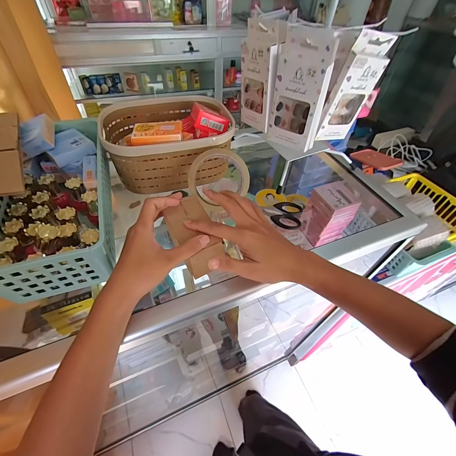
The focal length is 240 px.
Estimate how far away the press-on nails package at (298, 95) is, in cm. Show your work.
Edge pixels: (315, 25), (291, 148)
Physical span ~ 17.8 cm
Span in pixels = sqrt((315 - 291)**2 + (148 - 25)**2) = 125 px
Distance from the camera = focal length * physical span / span in pixels = 240 * 17.8 / 125 = 34.2 cm
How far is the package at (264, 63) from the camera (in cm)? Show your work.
Edge pixels: (274, 10), (250, 126)
Physical span ~ 18.0 cm
Span in pixels = sqrt((274 - 250)**2 + (126 - 10)**2) = 118 px
Distance from the camera = focal length * physical span / span in pixels = 240 * 18.0 / 118 = 36.6 cm
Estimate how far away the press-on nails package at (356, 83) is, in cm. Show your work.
Edge pixels: (367, 27), (340, 139)
Physical span ~ 16.8 cm
Span in pixels = sqrt((367 - 340)**2 + (139 - 27)**2) = 115 px
Distance from the camera = focal length * physical span / span in pixels = 240 * 16.8 / 115 = 35.1 cm
